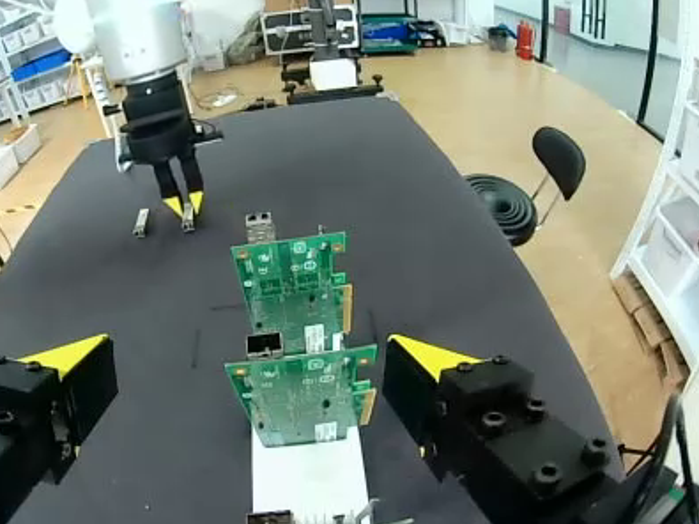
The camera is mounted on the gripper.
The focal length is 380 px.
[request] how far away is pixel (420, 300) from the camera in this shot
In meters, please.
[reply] Approx. 0.36 m
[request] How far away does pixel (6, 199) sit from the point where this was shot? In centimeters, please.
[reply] Approx. 183 cm
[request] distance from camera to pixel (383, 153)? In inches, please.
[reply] Approx. 22 in
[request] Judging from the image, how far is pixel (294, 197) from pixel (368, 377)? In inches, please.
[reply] Approx. 11 in
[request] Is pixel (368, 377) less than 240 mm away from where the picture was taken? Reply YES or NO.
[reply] NO
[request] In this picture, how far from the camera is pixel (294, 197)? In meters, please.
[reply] Approx. 0.48 m
